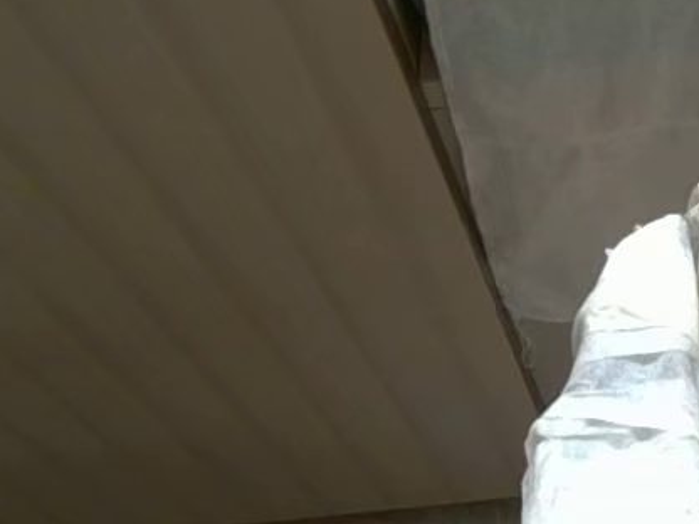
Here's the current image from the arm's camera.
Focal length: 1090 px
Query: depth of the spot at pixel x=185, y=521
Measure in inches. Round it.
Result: 31
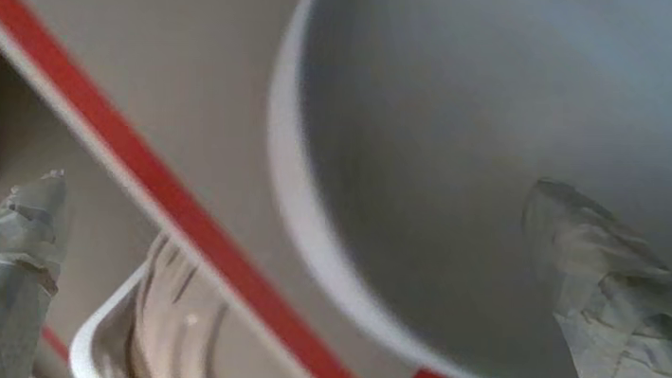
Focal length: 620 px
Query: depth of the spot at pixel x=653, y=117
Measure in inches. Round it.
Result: 7
